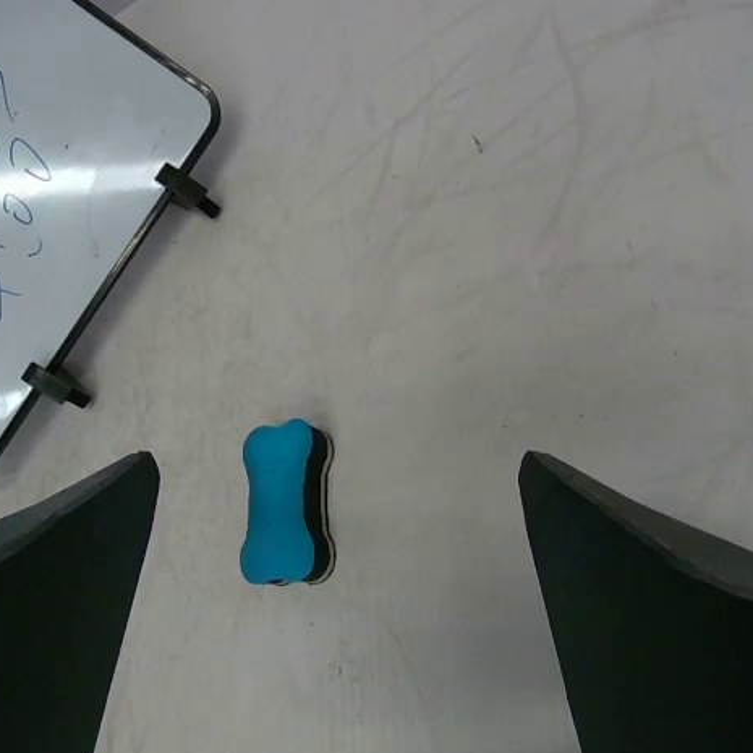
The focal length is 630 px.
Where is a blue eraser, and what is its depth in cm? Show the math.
Position in the image: (287, 549)
Edge pixels: (287, 423), (287, 582)
Span in the image = 582 − 423 = 159 px
True span ≈ 7.0 cm
Depth = focal length × true span / span in the image = 630 × 7.0 / 159 = 27.7 cm
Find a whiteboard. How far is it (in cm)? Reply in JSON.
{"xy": [0, 133], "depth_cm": 38.9}
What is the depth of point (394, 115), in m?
0.346
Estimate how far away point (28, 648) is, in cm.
9.1
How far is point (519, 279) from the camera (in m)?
0.276
